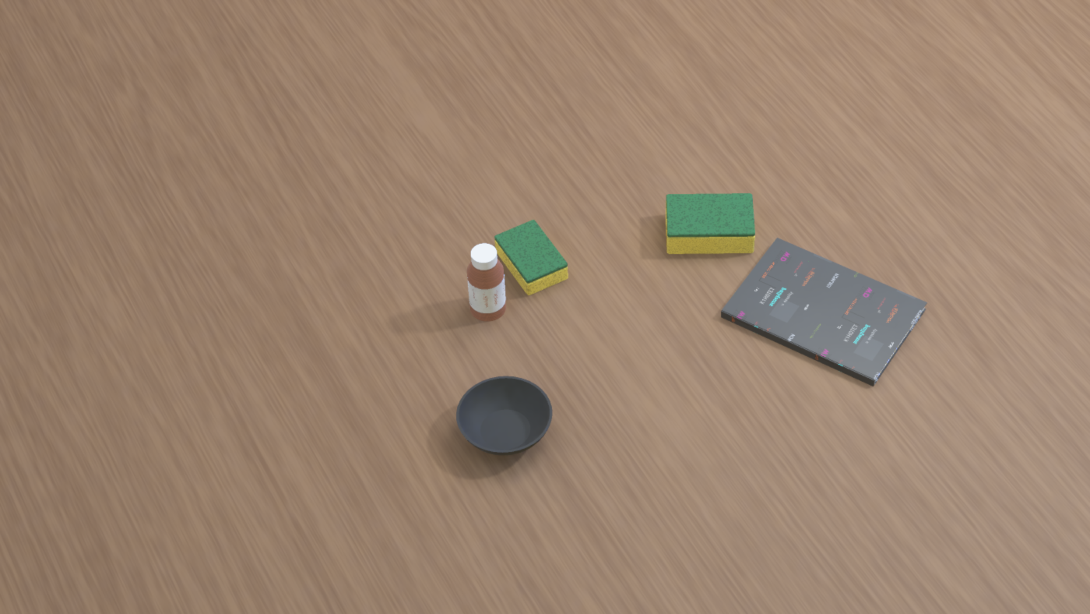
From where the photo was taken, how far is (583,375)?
232.0 cm

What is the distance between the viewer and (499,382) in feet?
7.48

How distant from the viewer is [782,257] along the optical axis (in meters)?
2.41

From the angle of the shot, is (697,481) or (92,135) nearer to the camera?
(697,481)

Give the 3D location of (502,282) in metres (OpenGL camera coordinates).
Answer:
(-0.050, 0.029, -2.344)

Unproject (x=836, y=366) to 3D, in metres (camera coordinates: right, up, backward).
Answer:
(0.337, -0.069, -2.309)

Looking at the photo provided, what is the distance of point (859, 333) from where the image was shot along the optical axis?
2333 mm

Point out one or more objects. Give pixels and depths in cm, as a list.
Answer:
- sponge [531,257]: 240.4 cm

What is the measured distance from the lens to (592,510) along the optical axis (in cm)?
219.4

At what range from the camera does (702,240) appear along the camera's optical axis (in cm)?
241.8

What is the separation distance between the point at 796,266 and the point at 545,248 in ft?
1.00

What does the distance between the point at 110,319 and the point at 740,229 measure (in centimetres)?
76.6

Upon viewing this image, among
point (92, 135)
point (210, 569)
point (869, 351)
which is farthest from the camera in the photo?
point (92, 135)

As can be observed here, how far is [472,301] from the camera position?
2.36 meters

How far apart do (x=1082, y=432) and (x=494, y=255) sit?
0.70m

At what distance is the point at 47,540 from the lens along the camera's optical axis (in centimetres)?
219.0

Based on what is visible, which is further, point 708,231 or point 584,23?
point 584,23

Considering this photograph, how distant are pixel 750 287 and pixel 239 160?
0.69 meters
